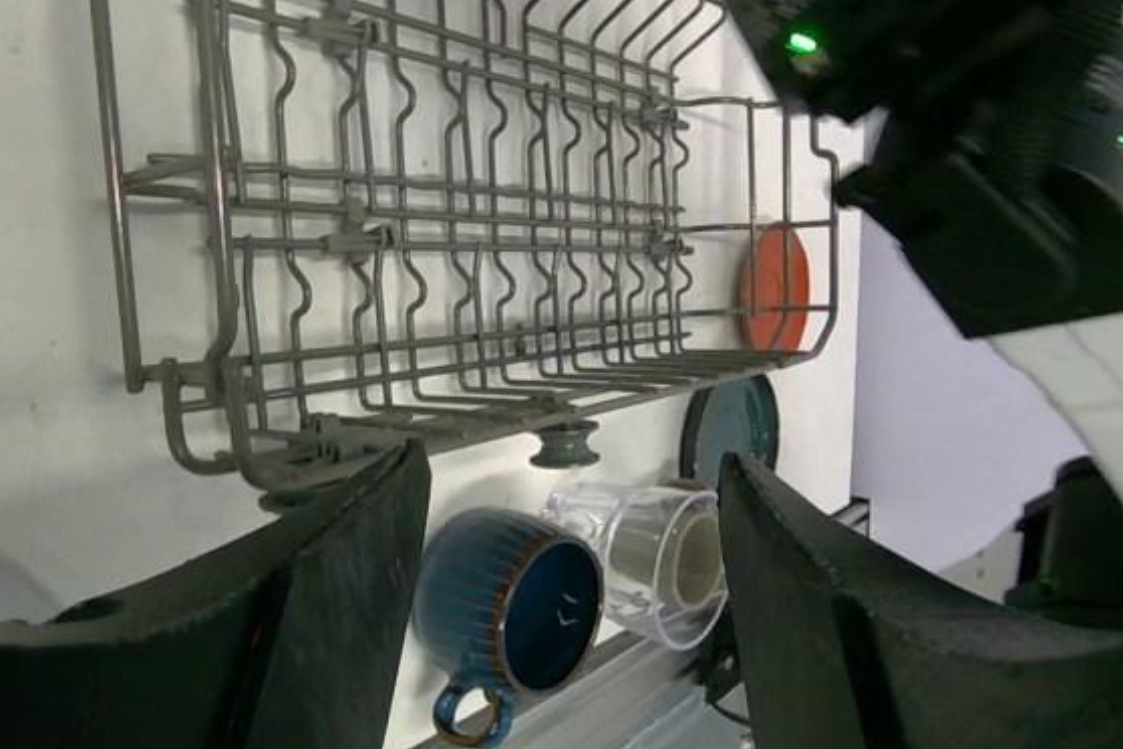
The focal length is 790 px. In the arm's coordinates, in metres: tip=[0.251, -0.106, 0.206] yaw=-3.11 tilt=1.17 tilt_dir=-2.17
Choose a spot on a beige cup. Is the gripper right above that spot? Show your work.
Beige cup: at (693, 566)
Going straight down, the gripper lands at: (126, 403)
Gap right in the picture: about 0.302 m
Gap up in the picture: about -0.117 m
Picture right, in the arm's axes = (cos(yaw), sin(yaw)) = (cos(-3.11), sin(-3.11)) = (-1.000, -0.032)
Picture up, in the arm's axes = (-sin(yaw), cos(yaw)) = (0.032, -1.000)
Move = gap right * picture right + gap up * picture up = 0.302 * (-1.000, -0.032) + (-0.117) * (0.032, -1.000) = (-0.306, 0.107) m
Target = tip + move = (0.251, -0.106) + (-0.306, 0.107) = (-0.055, 0.001) m
Length of the move = sqrt((-0.306)^2 + 0.107^2) = 0.324 m
Lined up (within 0.02 m)? 0.324 >= 0.02, so no
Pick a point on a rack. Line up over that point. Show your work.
Rack: at (465, 184)
Going straight down, the gripper lands at: (126, 403)
Gap right in the picture: about 0.151 m
Gap up in the picture: about 0.096 m
Picture right, in the arm's axes = (cos(yaw), sin(yaw)) = (cos(-3.11), sin(-3.11)) = (-1.000, -0.032)
Picture up, in the arm's axes = (-sin(yaw), cos(yaw)) = (0.032, -1.000)
Move = gap right * picture right + gap up * picture up = 0.151 * (-1.000, -0.032) + 0.096 * (0.032, -1.000) = (-0.148, -0.101) m
Target = tip + move = (0.251, -0.106) + (-0.148, -0.101) = (0.103, -0.207) m
Length of the move = sqrt((-0.148)^2 + (-0.101)^2) = 0.179 m
Lined up already (within 0.02 m)? 0.179 >= 0.02, so no
